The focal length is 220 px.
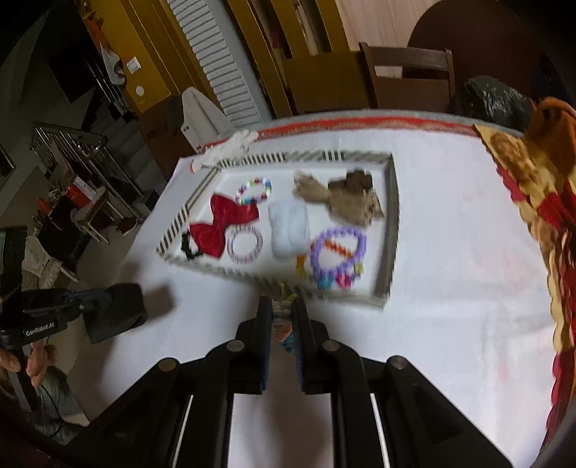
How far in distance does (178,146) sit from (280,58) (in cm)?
69.0

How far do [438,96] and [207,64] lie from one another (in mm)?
1058

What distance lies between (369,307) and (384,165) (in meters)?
0.221

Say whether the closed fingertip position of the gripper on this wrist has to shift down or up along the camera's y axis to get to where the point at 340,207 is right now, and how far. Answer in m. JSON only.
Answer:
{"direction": "up", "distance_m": 0.084}

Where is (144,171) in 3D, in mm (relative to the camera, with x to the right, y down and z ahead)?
(-1550, -866, 2114)

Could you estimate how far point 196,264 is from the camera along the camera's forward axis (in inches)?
10.75

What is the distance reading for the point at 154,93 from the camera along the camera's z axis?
836mm

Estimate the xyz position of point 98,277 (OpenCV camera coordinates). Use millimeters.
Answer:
(-1972, 339, 1808)

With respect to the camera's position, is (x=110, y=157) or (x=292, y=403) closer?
(x=292, y=403)

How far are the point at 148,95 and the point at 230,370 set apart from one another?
1.366 meters

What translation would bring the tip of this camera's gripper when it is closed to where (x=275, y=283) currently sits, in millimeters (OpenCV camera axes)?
(-4, 1, 95)

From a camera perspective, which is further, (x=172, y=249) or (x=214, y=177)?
(x=214, y=177)

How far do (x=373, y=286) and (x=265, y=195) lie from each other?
8.60 inches

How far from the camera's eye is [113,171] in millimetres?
1758

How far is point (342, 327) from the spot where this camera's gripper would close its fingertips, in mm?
109

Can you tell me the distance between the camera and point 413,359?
6.33 inches

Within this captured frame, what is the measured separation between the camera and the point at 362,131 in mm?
404

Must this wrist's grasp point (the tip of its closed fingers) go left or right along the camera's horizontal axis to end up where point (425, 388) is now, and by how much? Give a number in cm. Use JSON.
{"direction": "right", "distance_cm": 4.8}

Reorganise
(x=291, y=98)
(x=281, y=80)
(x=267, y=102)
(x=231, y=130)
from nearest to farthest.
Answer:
(x=281, y=80) → (x=291, y=98) → (x=231, y=130) → (x=267, y=102)

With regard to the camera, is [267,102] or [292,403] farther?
[267,102]

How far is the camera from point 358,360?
68mm

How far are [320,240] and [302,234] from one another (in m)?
0.032

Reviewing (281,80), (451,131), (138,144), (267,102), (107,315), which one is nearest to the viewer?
(107,315)

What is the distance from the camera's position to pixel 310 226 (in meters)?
0.290

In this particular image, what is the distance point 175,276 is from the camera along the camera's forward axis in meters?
0.320

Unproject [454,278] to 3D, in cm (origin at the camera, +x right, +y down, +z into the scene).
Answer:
(19.9, 3.6, 18.8)

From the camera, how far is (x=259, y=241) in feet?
0.997
